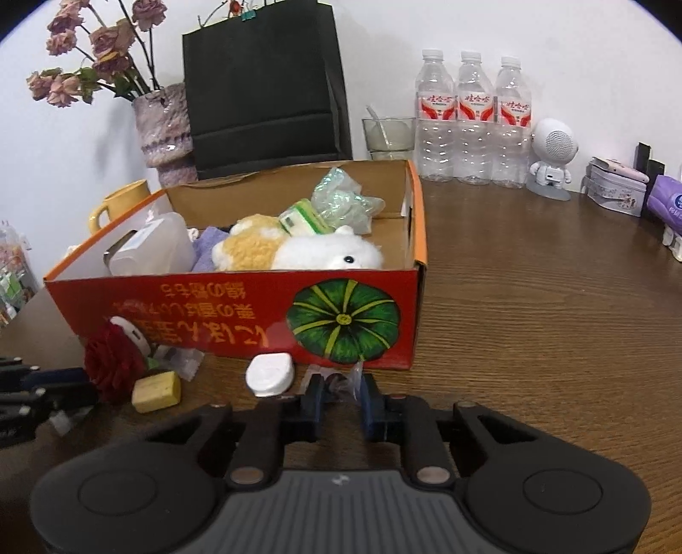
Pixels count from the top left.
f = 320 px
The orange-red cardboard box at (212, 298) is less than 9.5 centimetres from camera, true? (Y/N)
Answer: N
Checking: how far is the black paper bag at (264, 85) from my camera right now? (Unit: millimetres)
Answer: 377 millimetres
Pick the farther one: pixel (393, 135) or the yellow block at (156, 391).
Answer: pixel (393, 135)
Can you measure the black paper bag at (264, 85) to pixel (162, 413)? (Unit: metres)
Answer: 0.446 metres
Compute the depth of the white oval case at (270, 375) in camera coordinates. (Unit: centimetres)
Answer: 17.3 centimetres
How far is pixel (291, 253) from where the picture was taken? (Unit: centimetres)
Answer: 20.7 centimetres
